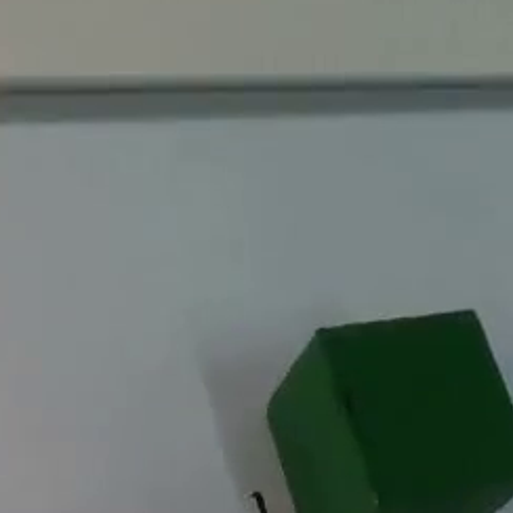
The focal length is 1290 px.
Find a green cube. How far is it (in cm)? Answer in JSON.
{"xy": [402, 438], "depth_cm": 32.8}
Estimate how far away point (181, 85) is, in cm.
43.6
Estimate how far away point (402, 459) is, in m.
0.325
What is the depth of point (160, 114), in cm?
42.5
